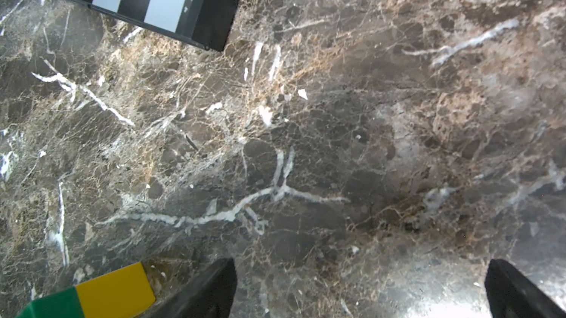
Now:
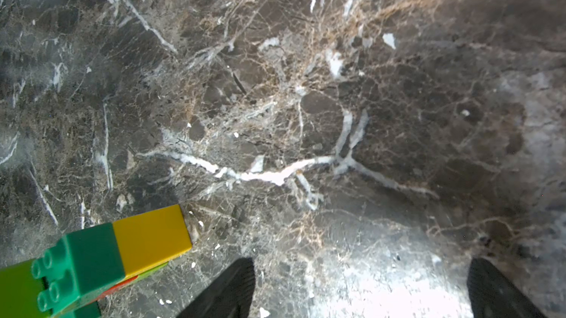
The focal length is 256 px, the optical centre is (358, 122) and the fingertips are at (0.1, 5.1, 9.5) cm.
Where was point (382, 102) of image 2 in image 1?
[303, 138]
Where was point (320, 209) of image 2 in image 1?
[266, 233]
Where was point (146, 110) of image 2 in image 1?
[105, 180]
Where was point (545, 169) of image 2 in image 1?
[411, 165]
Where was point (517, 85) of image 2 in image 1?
[386, 113]
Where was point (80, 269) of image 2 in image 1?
out of view
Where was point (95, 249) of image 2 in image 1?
[60, 314]
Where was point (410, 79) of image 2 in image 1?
[320, 119]
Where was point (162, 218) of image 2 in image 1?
[124, 276]
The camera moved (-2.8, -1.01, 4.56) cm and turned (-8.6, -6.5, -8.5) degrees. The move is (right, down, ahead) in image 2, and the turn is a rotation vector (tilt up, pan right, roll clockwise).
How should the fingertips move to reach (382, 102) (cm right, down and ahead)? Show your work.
In image 1: (303, 138)
Lens distortion: small
Corrected for the turn = (303, 138) rotated by (8.6, 6.5, 8.5) degrees = (334, 94)
Disparity in x = 334 − 382 = -48 px
Pixels from centre = 334 − 358 = -24 px
Depth = (focal length × move right − pixels from centre × move ahead) / disparity = (256 × (-2.8) − (-24) × 4.56) / (-48) = (-716.8 − (-109.44)) / (-48) = -607.36 / (-48) = 12.7 cm
Right of the camera = (x − centre x) × depth / focal length = (382 − 358) × 12.7 / 256 = 1.2 cm
Down from the camera = (y − centre y) × depth / focal length = (102 − 122) × 12.7 / 256 = -1.0 cm
Offset = (right, down, depth) − fingertips = (1.2, -1.0, 12.7) − (0.1, 5.1, 9.5) = (1.1, -6.1, 3.2) cm
Between the fingers? no
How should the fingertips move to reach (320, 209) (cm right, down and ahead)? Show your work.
In image 1: (266, 233)
Lens distortion: small, but non-square pixels can throw off triangulation
Depth ≈ 13.9 cm
Right of the camera ≈ -2.1 cm
Down from the camera ≈ 4.4 cm
Offset = (right, down, depth) − fingertips = (-2.1, 4.4, 13.9) − (0.1, 5.1, 9.5) = (-2.2, -0.7, 4.4) cm
Between the fingers? no
